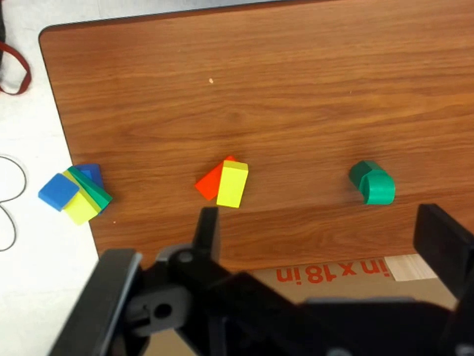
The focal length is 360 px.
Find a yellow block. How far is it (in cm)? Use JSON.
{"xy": [234, 168], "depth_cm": 42.7}
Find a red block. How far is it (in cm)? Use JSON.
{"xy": [208, 184], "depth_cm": 46.1}
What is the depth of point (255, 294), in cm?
8.8
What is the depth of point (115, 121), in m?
0.447
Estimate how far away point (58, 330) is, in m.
1.513
